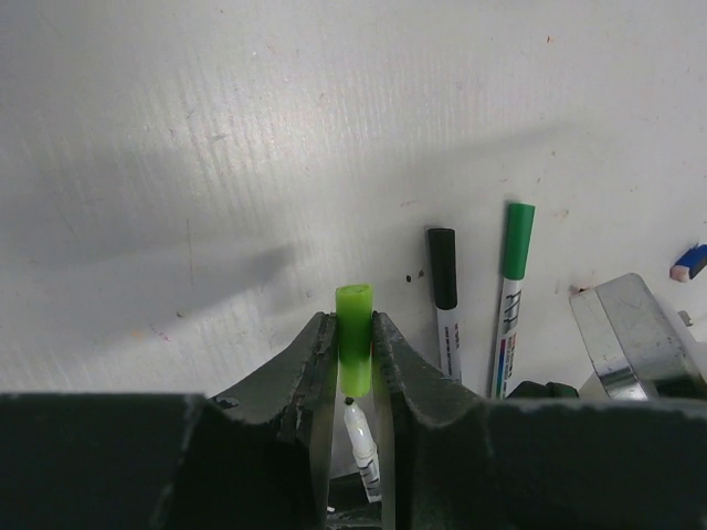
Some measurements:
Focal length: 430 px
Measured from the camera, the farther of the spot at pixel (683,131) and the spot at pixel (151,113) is the spot at pixel (683,131).
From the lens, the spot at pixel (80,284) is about 13.9 cm away.
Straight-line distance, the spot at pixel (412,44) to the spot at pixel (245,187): 8.8 cm.
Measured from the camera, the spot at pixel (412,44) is 17.2 cm away.
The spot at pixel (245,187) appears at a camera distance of 15.6 cm.
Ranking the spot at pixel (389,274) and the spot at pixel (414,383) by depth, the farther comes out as the spot at pixel (389,274).
